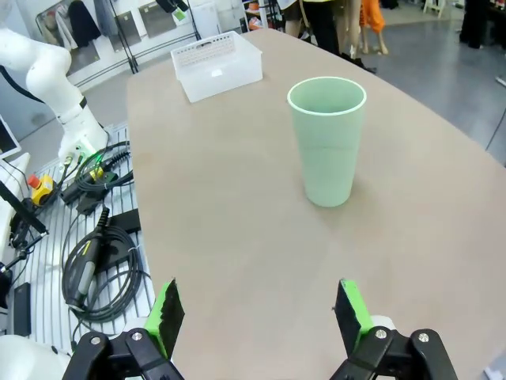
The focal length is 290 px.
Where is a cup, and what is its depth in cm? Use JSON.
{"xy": [326, 142], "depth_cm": 29.5}
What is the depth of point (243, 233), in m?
0.391
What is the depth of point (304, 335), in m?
0.287
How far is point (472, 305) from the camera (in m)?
0.256
